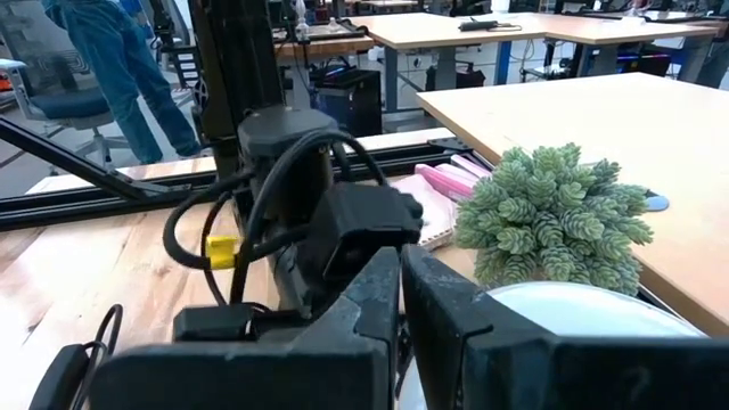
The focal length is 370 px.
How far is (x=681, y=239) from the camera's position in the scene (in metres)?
0.417

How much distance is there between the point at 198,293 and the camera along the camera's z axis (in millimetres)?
370

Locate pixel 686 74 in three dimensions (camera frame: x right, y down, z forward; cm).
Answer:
(188.0, -76.8, 217.3)

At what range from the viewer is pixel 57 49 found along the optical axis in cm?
200.8

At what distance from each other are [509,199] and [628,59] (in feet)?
8.631

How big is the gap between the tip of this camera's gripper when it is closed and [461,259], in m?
0.302

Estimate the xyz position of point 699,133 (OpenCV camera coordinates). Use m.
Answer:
(0.615, -0.132, 0.682)

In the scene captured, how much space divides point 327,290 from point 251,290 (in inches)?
8.37

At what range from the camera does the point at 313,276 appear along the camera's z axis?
0.627ft

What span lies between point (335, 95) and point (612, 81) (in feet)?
5.009

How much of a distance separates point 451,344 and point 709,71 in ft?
9.779

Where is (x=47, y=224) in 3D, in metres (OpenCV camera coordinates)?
(-0.423, 0.026, 0.491)

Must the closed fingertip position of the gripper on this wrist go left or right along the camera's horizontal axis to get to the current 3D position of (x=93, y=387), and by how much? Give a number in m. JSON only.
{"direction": "left", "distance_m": 0.037}

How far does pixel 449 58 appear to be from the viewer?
1.875m

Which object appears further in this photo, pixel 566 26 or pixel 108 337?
pixel 566 26

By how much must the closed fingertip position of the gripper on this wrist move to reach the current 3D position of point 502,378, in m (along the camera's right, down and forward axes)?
(0.007, 0.004, -0.060)

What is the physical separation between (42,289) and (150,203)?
162 mm

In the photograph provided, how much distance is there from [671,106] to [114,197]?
1.096m

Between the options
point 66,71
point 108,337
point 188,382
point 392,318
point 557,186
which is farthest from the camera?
point 66,71

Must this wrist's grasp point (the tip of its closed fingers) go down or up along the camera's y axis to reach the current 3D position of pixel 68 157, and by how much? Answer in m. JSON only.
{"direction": "up", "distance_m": 0.078}

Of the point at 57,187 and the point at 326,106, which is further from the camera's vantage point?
the point at 326,106

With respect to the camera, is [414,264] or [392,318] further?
[414,264]

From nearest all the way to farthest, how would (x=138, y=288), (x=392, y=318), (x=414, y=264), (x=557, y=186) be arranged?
(x=392, y=318) < (x=414, y=264) < (x=557, y=186) < (x=138, y=288)

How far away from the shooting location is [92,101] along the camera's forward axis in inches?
77.06

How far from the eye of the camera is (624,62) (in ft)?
7.446

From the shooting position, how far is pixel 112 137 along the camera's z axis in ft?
8.370

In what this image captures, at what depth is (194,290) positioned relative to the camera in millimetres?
374
